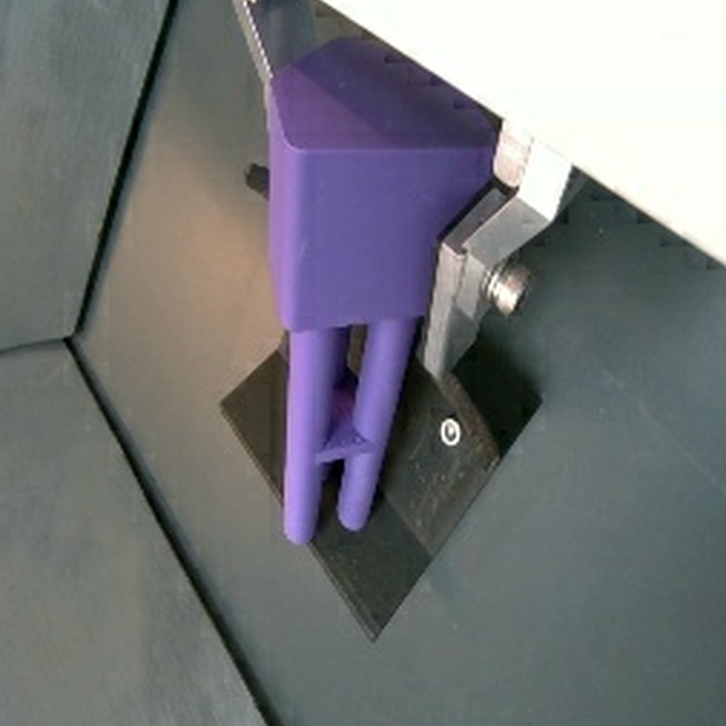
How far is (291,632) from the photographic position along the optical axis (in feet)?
0.907

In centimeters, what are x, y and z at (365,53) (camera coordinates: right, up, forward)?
(0.1, 7.8, 14.8)

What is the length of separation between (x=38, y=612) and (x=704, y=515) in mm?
380

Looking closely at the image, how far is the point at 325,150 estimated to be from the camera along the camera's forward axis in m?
0.111

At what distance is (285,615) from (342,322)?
0.629 feet

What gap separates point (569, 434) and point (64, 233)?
0.356m

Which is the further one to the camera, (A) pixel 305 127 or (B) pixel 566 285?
(B) pixel 566 285

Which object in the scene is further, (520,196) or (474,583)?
(474,583)

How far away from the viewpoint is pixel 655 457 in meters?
0.175

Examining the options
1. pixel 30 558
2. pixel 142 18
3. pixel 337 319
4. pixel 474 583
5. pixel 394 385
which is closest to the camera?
pixel 337 319

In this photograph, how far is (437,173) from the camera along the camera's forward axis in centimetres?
12.2

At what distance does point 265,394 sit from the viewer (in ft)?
0.799

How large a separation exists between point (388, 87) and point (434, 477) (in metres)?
0.133

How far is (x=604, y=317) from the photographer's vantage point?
0.590ft

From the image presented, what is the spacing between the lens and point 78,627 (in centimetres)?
29.5

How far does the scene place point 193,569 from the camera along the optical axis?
1.044ft

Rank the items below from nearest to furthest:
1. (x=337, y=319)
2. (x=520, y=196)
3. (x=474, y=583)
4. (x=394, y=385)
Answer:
(x=520, y=196) → (x=337, y=319) → (x=394, y=385) → (x=474, y=583)

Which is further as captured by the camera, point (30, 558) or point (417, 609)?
point (30, 558)

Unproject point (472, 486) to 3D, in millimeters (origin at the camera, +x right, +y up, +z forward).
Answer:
(50, -42, 205)

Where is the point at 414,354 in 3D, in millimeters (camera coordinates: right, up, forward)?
(24, 3, 213)

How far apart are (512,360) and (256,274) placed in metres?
0.152

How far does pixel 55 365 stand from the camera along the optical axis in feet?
1.201

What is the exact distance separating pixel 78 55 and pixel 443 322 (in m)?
0.297
